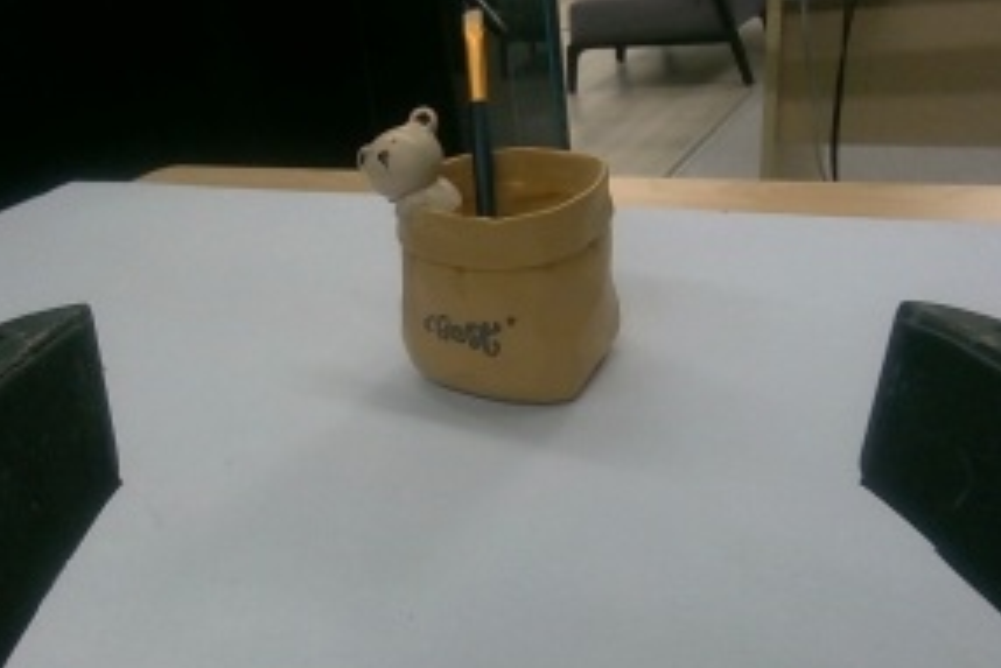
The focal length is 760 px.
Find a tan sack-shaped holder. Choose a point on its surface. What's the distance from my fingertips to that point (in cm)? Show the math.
Where the fingertips would meet: at (493, 393), depth: about 11.2 cm
Tan sack-shaped holder: at (509, 295), depth: about 26.1 cm
Ahead = object depth - fingertip depth = 26.1 - 11.2 = 14.9 cm
Right of the fingertips: about 1.7 cm
Down from the fingertips: about -2.5 cm
Straight-line distance = sqrt(ahead^2 + right^2 + down^2) = sqrt(14.9^2 + 1.7^2 + (-2.5)^2) = 15.2 cm
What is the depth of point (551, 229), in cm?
24.8
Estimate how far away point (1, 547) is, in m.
0.070
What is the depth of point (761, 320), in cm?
30.8
